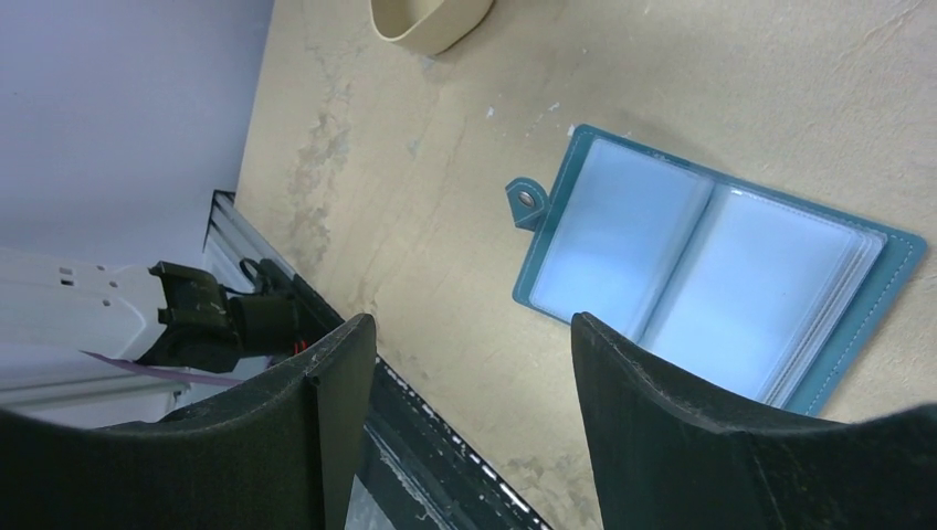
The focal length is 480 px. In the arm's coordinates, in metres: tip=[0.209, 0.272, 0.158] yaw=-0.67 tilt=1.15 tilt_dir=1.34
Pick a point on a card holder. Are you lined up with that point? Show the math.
Card holder: at (743, 278)
Going straight down, the gripper lands at: (653, 317)
Error right in the image ≈ 0.044 m
Error up in the image ≈ 0.018 m
Image right, in the arm's axes = (cos(yaw), sin(yaw)) = (cos(-0.67), sin(-0.67)) = (0.784, -0.621)
Image up, in the arm's axes = (-sin(yaw), cos(yaw)) = (0.621, 0.784)
Move = error right · image right + error up · image up = 0.044 · (0.784, -0.621) + 0.018 · (0.621, 0.784) = (0.046, -0.013) m
New position = tip + move = (0.209, 0.272) + (0.046, -0.013) = (0.255, 0.259) m
Length of the move = √(0.046² + (-0.013)²) = 0.048 m
Lined up (within 0.02 m)? 0.048 ≥ 0.02, so no
